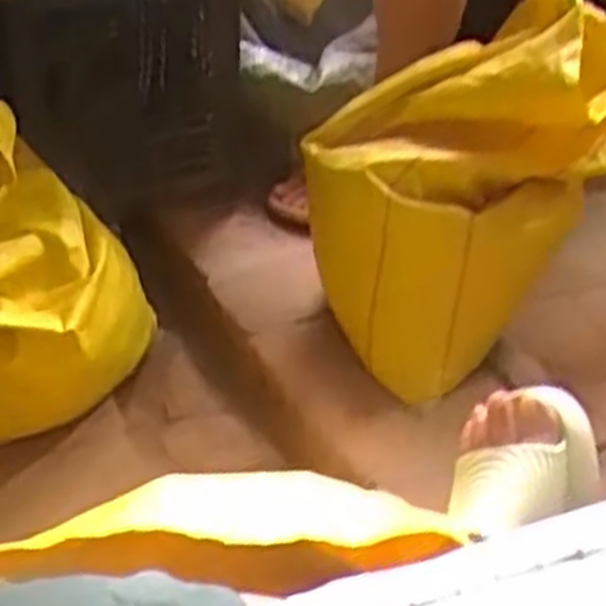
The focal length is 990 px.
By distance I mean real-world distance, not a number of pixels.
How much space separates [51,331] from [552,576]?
66.0 centimetres

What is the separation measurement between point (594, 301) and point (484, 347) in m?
0.26

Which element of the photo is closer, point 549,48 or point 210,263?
point 549,48

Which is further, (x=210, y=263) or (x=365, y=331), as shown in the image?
(x=210, y=263)

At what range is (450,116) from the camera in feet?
3.55

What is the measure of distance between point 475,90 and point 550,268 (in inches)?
13.45

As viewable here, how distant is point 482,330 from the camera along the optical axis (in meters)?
1.09

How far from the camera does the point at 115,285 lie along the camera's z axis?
0.98 m

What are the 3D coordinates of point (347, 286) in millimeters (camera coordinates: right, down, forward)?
(49, -18, 1103)

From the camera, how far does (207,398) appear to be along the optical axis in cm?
117.1

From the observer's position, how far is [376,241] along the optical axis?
1.06 meters

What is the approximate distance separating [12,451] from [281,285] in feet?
1.36

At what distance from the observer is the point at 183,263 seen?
1302mm

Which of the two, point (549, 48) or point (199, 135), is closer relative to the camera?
point (549, 48)

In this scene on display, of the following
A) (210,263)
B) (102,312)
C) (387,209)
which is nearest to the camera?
(102,312)

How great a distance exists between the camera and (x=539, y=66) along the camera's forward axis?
3.306 ft

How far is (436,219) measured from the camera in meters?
1.02

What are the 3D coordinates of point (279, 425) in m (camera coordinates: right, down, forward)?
(-0.026, 0.135, 1.101)

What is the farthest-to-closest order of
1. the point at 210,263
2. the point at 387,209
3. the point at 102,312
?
the point at 210,263 > the point at 387,209 > the point at 102,312

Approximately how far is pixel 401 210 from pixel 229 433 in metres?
0.33

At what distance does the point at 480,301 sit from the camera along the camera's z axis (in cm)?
106.8

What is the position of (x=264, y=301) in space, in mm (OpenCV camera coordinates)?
(-48, -2, 1250)

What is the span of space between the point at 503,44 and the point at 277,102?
1.289 feet
